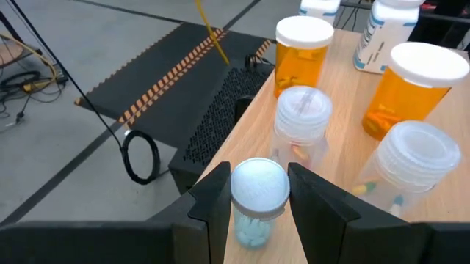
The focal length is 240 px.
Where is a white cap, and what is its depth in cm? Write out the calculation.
Position in the image: (304, 32)
Endpoints: (276, 30), (333, 34)
Apparent span = √((333 - 276)² + (34 - 30)²) = 57 px
Physical span ≈ 4.3 cm
Depth = focal length × physical span / apparent span = 240 × 4.3 / 57 = 18.1 cm
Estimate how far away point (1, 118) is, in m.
1.656
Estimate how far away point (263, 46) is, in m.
2.183
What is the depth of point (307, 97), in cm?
13.5
